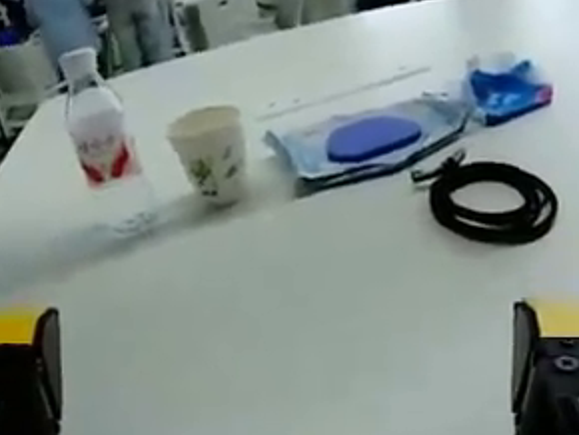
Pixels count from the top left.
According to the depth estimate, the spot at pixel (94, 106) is three hundred eighteen millimetres from the camera.
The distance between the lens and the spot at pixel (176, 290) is three hundred seventeen millimetres.
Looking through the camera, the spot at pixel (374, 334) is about two hundred fifty-three millimetres away.
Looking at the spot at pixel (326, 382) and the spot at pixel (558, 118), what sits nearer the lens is the spot at pixel (326, 382).
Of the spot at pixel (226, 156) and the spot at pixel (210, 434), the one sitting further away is the spot at pixel (226, 156).
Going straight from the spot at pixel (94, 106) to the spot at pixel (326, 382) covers two hundred seventy-five millimetres.
